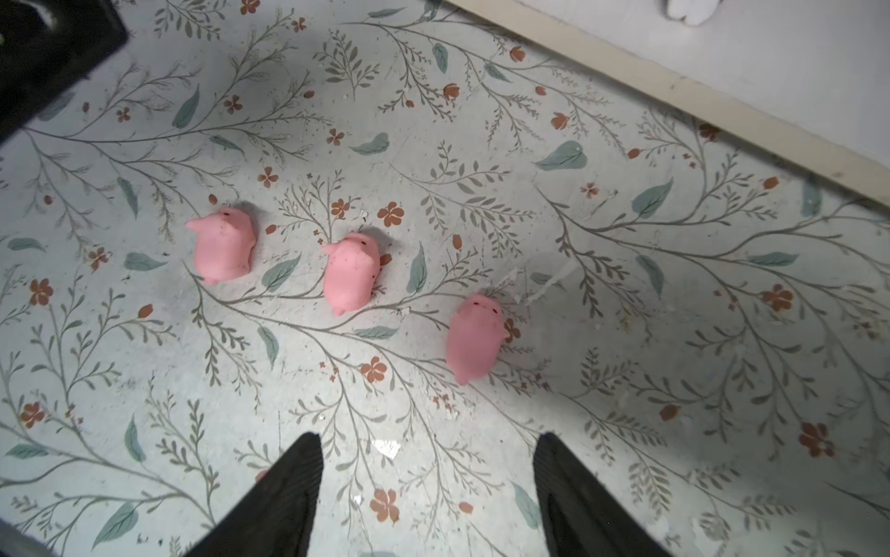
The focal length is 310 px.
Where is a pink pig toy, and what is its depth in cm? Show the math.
Location: (477, 331)
Endpoints: (449, 329), (498, 353)
Size in the image = √((498 - 449)² + (353 - 329)²) = 55 px
Real size ≈ 2.9 cm
Depth = focal length · real size / size in the image = 310 · 2.9 / 55 = 16.3 cm
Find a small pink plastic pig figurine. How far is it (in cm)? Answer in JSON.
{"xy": [226, 240], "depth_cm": 19.2}
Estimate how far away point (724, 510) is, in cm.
17.5
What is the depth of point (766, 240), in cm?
19.3
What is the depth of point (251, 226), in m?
0.218
